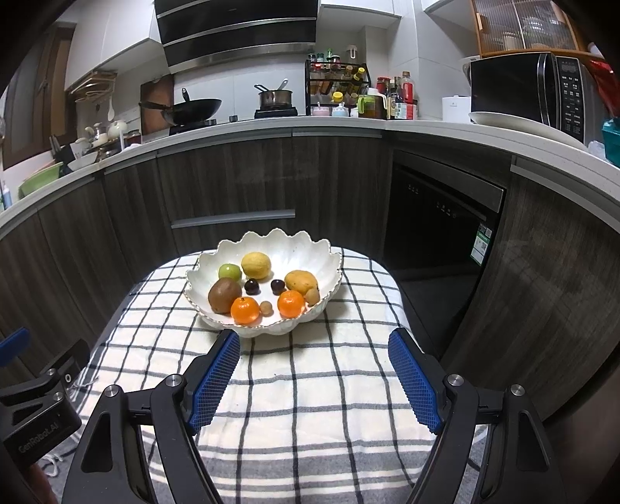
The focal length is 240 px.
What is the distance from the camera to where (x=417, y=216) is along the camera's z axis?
28.59 inches

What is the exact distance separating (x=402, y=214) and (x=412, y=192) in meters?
0.121

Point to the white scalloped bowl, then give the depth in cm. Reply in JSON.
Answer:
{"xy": [286, 242], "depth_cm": 52.7}

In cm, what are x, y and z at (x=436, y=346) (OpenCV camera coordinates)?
(38.0, 24.4, 64.9)

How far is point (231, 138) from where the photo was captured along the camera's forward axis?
2.615ft

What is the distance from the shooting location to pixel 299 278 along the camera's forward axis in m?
0.423

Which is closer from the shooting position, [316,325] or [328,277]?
[316,325]

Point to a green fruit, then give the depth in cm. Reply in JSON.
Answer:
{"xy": [229, 271], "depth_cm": 43.7}

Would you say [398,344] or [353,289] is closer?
[398,344]

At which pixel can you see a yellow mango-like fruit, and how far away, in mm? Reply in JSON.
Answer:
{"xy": [301, 280], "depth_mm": 419}

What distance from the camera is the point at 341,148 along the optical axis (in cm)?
85.8

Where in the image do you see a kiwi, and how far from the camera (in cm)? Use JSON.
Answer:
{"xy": [224, 294], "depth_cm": 38.1}

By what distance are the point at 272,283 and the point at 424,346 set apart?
58.5 cm

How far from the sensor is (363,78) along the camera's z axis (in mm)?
963

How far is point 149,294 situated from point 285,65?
140.7 cm

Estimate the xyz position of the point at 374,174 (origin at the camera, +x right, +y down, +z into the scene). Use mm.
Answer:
(252, -388, 923)

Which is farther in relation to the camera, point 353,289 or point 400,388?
point 353,289

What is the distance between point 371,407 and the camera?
259 mm

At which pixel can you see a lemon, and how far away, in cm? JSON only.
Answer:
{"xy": [255, 264], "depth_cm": 45.3}

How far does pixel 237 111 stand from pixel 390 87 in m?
0.890

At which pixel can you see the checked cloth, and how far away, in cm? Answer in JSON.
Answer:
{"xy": [310, 387], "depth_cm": 28.9}

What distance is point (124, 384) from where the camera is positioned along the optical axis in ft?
0.830

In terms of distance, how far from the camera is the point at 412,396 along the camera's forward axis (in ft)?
0.268
